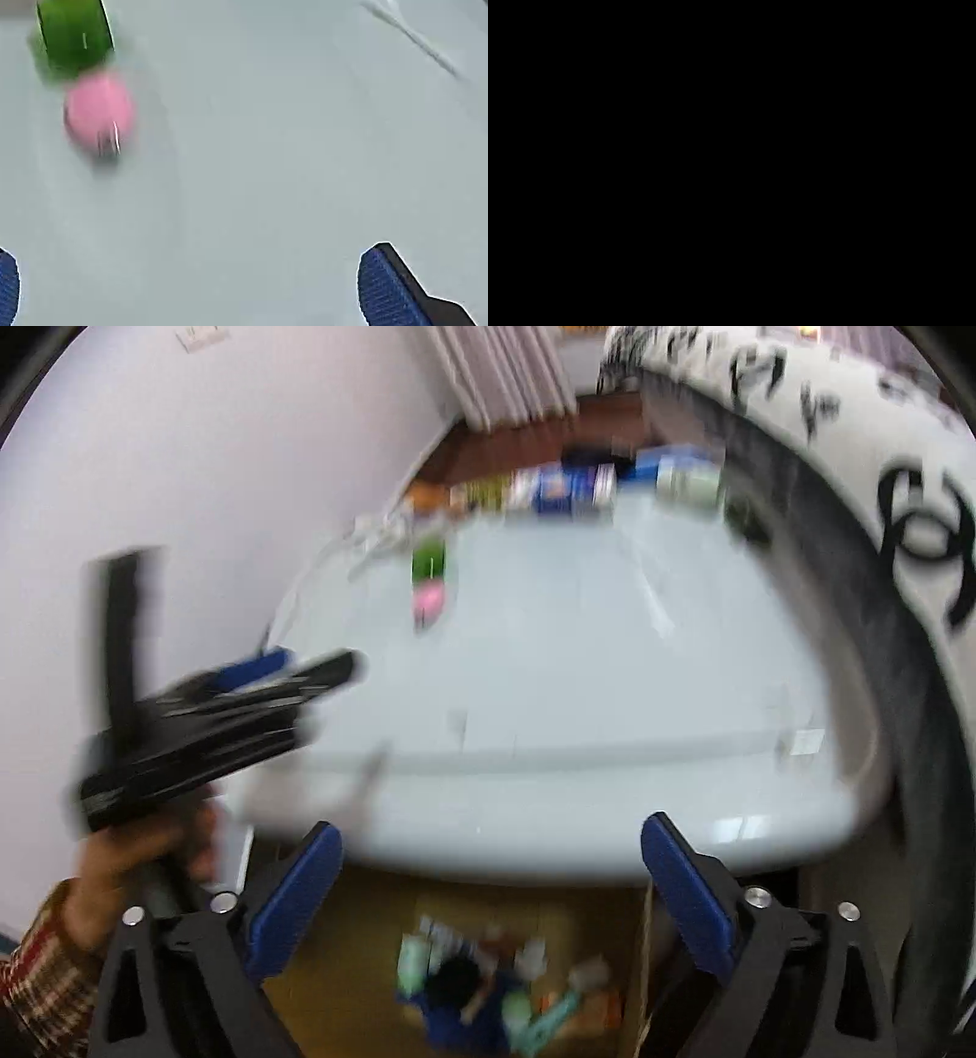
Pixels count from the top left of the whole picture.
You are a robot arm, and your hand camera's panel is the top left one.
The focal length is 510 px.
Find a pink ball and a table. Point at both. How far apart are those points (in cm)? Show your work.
Pink ball: pixel (99, 114), depth ≈ 24.8 cm
Table: pixel (271, 216), depth ≈ 22.6 cm
Offset in the image plane ≈ 9.3 cm
Depth offset = 24.8 − 22.6 = 2.2 cm
Distance = √(offset in the image plane² + depth offset²) = √(9.3² + 2.2²) = 9.6 cm
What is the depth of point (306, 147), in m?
0.251
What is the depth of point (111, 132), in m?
0.242
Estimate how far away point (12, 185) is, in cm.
22.4
